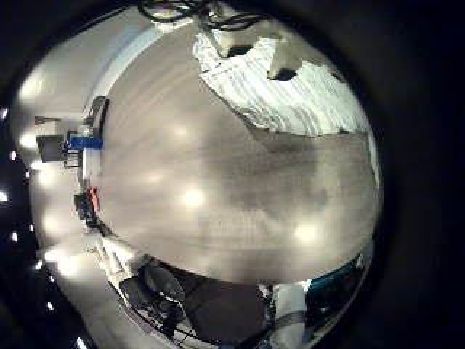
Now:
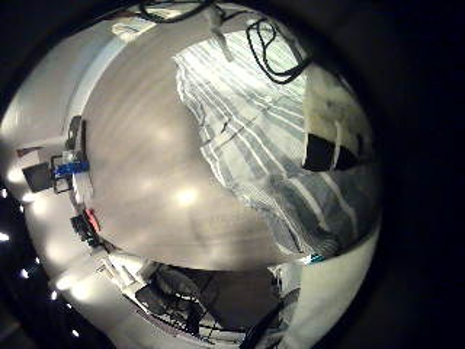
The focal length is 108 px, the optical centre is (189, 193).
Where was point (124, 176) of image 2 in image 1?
[133, 160]
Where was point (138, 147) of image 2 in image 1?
[154, 132]
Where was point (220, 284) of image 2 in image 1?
[206, 293]
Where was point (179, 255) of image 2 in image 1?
[175, 253]
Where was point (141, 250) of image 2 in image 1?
[136, 240]
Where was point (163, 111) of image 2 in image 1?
[187, 99]
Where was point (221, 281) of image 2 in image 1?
[208, 290]
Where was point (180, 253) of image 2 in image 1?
[174, 252]
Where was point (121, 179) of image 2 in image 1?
[130, 163]
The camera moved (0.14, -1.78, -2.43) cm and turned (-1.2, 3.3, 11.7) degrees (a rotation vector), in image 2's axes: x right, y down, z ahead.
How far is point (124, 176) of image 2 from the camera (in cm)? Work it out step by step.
In image 1: (133, 160)
Lens distortion: too large to triangulate
Depth by eye ≈ 35.2 cm
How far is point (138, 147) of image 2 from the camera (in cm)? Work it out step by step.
In image 1: (154, 132)
Lens distortion: too large to triangulate
Depth by eye ≈ 28.8 cm
